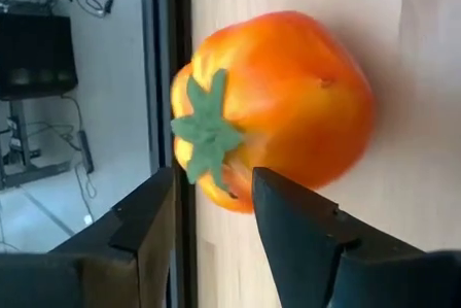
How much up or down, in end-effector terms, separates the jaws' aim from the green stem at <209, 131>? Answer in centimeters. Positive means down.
-1.4
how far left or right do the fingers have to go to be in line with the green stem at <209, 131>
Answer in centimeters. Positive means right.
-0.3
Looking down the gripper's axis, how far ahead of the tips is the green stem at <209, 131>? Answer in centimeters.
1.2
